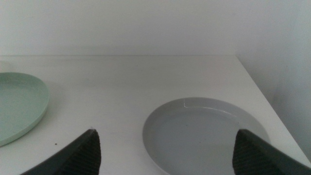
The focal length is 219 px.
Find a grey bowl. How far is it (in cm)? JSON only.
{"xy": [209, 134], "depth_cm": 35.1}
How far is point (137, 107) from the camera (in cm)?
41.7
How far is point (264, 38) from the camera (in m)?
0.595
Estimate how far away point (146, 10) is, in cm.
56.3
